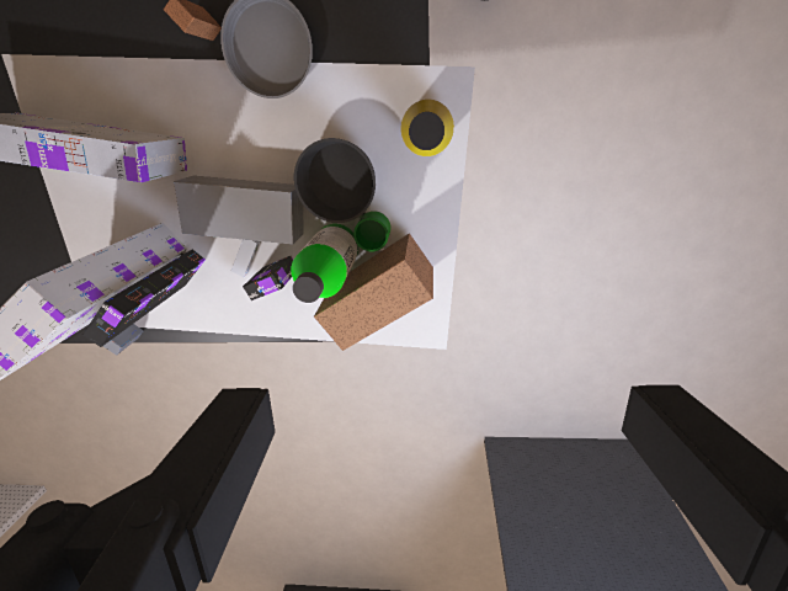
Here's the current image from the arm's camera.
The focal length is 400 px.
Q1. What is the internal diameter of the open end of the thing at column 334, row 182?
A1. 9cm

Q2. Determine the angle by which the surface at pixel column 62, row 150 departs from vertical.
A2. 90°

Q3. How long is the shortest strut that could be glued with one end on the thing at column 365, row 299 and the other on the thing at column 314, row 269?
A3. 1cm

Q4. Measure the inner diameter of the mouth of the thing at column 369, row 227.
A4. 4cm

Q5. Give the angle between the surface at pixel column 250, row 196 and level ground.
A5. 0°

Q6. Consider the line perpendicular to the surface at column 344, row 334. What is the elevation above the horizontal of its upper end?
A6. 90°

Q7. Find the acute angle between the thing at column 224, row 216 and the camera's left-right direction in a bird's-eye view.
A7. 4°

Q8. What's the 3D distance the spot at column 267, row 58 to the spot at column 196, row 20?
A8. 8cm

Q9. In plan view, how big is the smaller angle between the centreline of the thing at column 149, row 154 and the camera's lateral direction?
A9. 8°

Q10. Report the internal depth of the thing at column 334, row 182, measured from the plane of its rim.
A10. 3cm

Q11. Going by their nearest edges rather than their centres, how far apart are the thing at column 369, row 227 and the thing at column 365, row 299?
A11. 1cm

